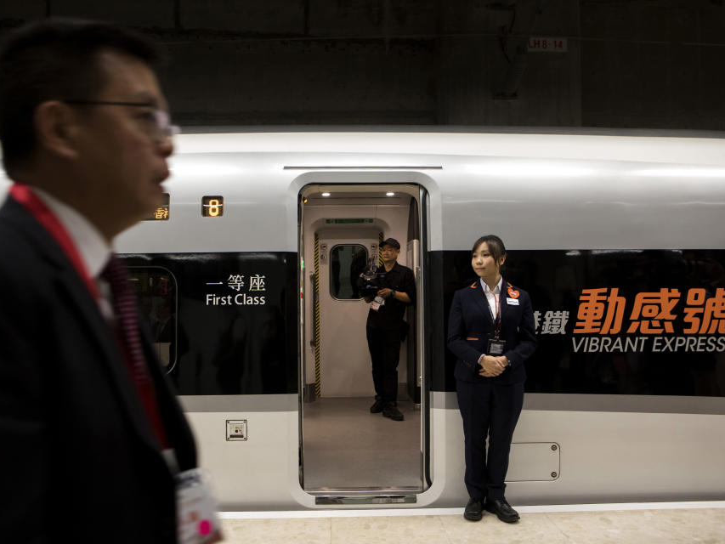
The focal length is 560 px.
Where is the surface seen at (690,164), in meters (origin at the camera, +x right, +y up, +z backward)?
(2.30, 0.76, -3.99)

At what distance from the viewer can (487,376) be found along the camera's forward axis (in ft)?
11.9

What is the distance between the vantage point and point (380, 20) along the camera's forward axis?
8.75m

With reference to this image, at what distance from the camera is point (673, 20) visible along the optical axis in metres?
8.92

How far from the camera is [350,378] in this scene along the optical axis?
799cm

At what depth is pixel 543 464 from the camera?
12.5ft

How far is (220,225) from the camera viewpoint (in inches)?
146

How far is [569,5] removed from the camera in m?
8.17

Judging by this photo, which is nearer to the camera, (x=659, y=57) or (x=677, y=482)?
(x=677, y=482)

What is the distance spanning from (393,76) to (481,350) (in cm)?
634

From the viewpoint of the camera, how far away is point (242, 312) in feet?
12.0

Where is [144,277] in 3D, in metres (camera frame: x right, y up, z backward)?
(-1.45, -0.04, -3.67)

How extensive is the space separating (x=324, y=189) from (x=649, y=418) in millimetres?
2751

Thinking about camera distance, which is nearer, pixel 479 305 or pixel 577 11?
pixel 479 305

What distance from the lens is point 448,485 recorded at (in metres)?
3.82

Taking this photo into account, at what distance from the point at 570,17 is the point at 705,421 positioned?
21.0ft

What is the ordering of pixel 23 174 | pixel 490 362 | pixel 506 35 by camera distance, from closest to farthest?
pixel 23 174 → pixel 490 362 → pixel 506 35

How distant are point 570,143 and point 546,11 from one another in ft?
16.8

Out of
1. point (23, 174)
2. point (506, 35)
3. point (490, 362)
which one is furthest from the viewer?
point (506, 35)

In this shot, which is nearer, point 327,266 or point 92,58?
point 92,58

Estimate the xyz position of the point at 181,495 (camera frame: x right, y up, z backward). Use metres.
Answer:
(-0.31, -0.38, -0.95)

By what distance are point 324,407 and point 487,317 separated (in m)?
4.24

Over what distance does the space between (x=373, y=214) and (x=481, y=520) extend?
16.3 feet
